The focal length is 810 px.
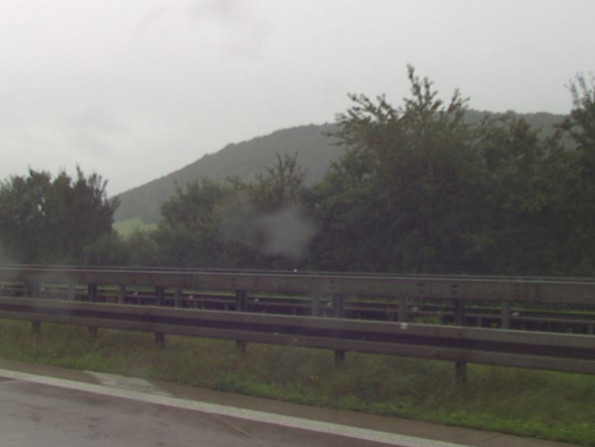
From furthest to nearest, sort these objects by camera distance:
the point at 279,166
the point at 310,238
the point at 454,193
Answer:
the point at 279,166
the point at 310,238
the point at 454,193

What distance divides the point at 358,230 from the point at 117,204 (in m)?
17.8

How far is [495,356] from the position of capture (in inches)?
284

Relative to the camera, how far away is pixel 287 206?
1526 inches

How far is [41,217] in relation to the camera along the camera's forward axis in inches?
1964

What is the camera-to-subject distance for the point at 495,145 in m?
36.0

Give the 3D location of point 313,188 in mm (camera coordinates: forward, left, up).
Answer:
(39116, -643, 1619)

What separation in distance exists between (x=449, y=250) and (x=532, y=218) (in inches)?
135

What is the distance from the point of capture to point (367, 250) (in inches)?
1420

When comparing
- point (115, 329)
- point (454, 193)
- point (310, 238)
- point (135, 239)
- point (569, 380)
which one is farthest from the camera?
point (135, 239)

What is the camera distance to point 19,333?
1143 cm

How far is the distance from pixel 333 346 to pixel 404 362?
2.32 feet

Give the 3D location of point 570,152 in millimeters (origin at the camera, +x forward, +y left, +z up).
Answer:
(34739, -11007, 2814)

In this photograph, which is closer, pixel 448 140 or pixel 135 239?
pixel 448 140

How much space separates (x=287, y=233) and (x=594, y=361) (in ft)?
105

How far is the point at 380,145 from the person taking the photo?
1352 inches

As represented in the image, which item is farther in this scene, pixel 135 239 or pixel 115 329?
pixel 135 239

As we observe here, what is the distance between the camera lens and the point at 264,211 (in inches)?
1573

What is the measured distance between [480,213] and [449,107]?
4637 mm

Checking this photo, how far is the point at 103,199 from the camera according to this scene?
47120mm

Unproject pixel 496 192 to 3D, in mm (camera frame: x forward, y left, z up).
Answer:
(33187, -7758, 1193)

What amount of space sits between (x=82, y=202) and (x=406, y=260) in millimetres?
21473

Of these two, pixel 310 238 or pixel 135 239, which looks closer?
pixel 310 238
